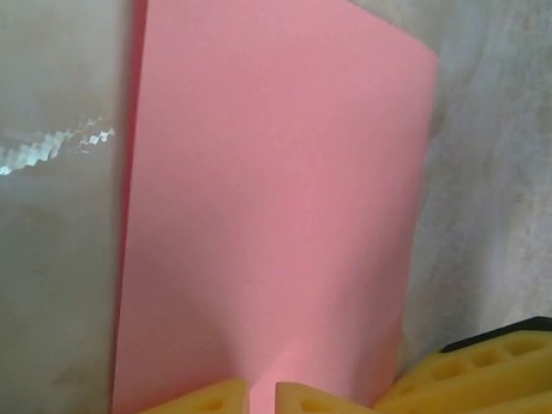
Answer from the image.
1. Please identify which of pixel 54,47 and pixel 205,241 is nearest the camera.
pixel 54,47
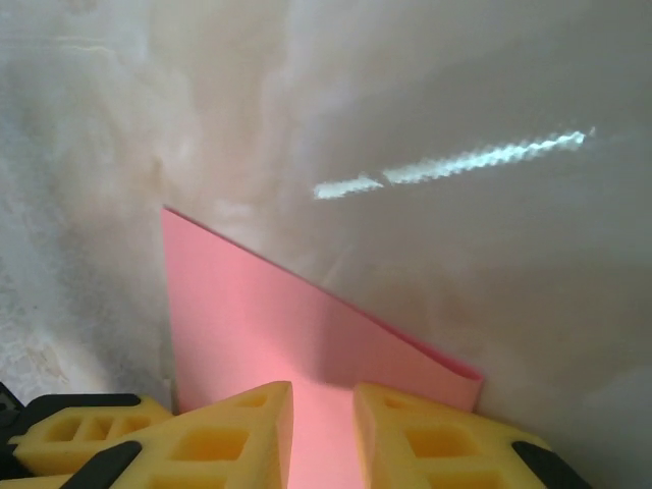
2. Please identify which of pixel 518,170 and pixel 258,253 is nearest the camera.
pixel 518,170
